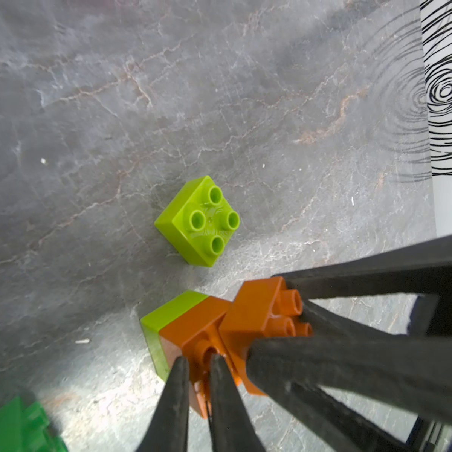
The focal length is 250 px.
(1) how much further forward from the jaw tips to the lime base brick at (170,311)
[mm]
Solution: Something like 29 mm.
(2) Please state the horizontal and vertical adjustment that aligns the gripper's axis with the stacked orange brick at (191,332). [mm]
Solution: The move is 3 mm to the left and 8 mm up.
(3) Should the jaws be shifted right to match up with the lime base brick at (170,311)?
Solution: no
